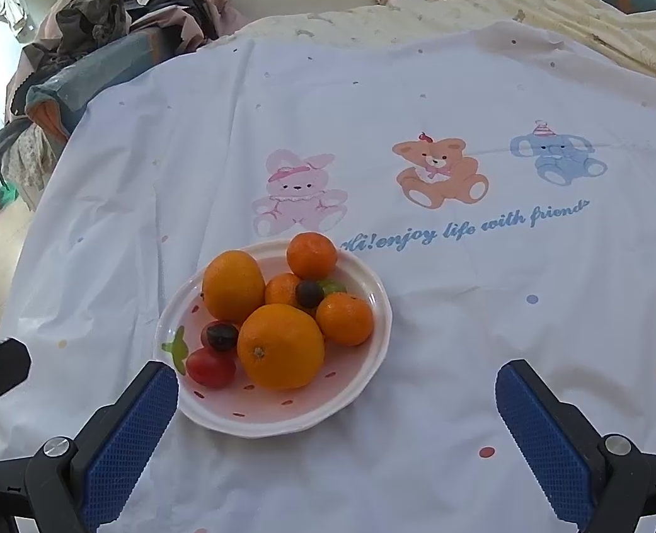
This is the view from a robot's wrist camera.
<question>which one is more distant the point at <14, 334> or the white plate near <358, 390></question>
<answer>I think the point at <14, 334>.</answer>
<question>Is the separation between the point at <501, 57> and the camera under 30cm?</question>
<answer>nope</answer>
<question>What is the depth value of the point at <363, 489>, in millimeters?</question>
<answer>Roughly 219mm.</answer>
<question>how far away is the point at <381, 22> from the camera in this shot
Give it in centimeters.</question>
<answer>Roughly 93.2cm from the viewpoint.</answer>
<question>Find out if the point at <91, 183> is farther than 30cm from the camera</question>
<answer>yep</answer>
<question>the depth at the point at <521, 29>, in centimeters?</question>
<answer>Roughly 63.7cm from the viewpoint.</answer>
